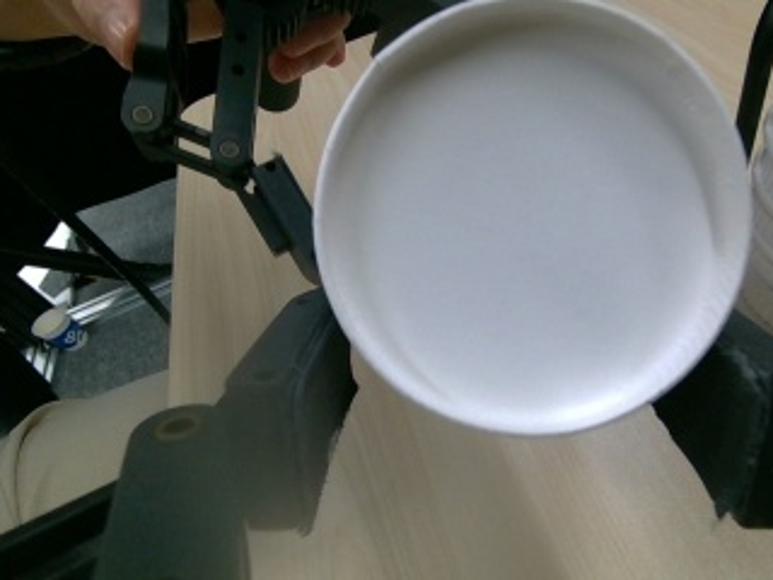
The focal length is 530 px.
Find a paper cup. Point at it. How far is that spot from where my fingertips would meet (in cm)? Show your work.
Where the fingertips would meet: pixel (492, 319), depth ≈ 11.2 cm
Paper cup: pixel (532, 216), depth ≈ 7.6 cm
Ahead = object depth - fingertip depth = 7.6 - 11.2 = -3.6 cm
Right of the fingertips ≈ 0.3 cm
Down from the fingertips ≈ -1.7 cm
Distance = √(ahead² + right² + down²) = √((-3.6)² + 0.3² + (-1.7)²) = 4.0 cm
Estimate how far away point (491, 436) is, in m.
0.21
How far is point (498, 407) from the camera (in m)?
0.08
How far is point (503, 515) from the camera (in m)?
0.19
